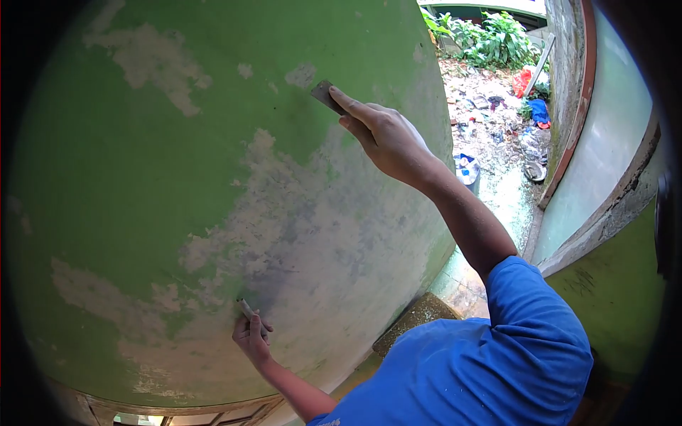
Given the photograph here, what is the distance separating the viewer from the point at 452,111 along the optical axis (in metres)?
2.24

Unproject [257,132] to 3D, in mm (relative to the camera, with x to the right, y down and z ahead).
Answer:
(-105, -118, 252)

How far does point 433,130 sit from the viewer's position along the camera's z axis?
53.7 centimetres

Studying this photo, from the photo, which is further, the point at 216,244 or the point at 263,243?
the point at 263,243

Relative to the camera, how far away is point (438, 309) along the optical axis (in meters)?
1.22

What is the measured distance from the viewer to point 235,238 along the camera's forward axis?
12.04 inches

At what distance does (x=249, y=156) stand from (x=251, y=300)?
0.27 metres

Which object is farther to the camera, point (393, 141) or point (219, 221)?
point (219, 221)

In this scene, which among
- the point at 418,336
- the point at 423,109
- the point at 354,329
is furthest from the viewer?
the point at 354,329

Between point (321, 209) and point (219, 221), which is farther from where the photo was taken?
point (321, 209)

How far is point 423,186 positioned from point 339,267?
13.54 inches

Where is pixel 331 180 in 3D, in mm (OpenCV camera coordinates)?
(-14, -76, 383)

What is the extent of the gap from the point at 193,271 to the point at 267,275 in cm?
14.5

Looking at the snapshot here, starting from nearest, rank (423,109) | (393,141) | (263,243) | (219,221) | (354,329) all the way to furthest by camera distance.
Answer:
(393,141) → (219,221) → (263,243) → (423,109) → (354,329)

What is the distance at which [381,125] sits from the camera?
0.757 feet

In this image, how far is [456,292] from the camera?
58.12 inches

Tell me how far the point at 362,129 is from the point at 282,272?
29.7cm

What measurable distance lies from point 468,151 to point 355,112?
225.1cm

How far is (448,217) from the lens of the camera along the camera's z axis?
280 mm

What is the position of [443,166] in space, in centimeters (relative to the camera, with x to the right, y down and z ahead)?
(13.3, -7.3, 24.8)

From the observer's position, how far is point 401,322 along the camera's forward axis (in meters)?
1.29

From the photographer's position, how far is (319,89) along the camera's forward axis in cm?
25.0

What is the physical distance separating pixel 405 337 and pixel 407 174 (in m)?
0.35
